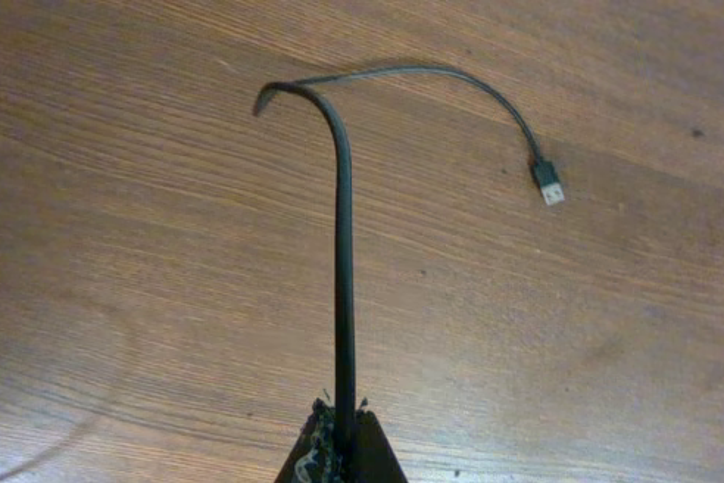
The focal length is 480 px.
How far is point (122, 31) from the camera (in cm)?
30.3
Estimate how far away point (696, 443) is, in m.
0.387
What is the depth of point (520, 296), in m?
0.355
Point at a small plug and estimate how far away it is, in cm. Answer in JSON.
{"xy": [543, 168], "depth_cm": 34.4}
